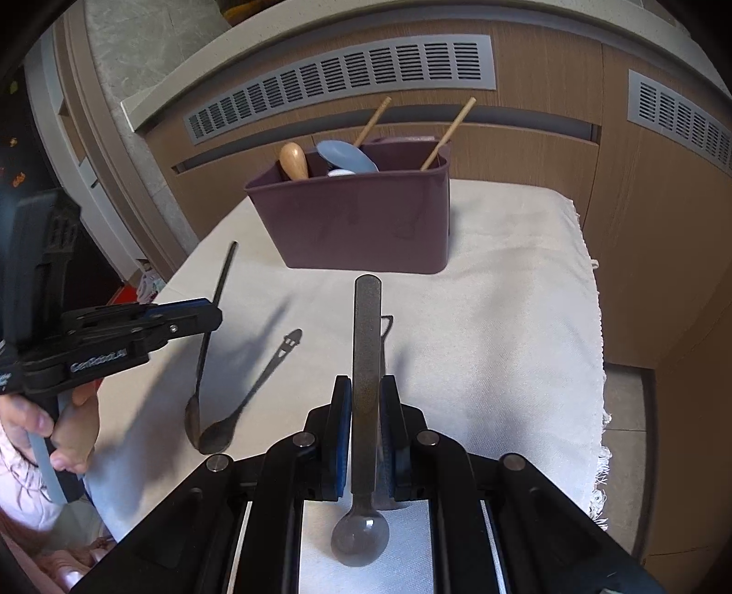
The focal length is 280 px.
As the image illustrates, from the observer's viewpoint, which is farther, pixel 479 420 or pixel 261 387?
pixel 261 387

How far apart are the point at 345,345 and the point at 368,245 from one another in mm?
91

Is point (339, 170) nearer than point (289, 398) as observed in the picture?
No

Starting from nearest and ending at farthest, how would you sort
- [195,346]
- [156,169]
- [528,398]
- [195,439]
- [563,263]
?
1. [528,398]
2. [195,439]
3. [563,263]
4. [195,346]
5. [156,169]

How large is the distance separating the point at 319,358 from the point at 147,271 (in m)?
1.772

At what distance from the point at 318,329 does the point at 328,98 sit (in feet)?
1.117

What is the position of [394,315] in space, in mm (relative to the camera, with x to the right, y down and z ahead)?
(23, 15, 232)

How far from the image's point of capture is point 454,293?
9.23 inches

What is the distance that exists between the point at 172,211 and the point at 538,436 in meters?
0.877

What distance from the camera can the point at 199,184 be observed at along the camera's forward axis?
0.564 meters

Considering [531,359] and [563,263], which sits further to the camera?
[563,263]

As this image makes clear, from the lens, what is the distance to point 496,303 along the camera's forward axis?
0.705ft

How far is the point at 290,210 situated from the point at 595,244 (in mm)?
453

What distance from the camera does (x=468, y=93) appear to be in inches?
10.92

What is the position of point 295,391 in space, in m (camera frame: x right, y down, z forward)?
(-0.054, 0.071, 0.202)

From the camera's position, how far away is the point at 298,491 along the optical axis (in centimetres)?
5.8

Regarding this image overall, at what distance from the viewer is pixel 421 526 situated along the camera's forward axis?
0.400 feet

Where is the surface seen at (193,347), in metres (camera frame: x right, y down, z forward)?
(-0.182, 0.051, 0.256)

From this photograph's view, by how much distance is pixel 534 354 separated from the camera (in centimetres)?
17.5

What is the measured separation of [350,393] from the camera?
0.111 metres

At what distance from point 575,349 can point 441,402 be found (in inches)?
4.41

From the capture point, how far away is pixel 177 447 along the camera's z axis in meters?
0.180

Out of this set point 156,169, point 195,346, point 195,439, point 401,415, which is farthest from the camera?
point 156,169
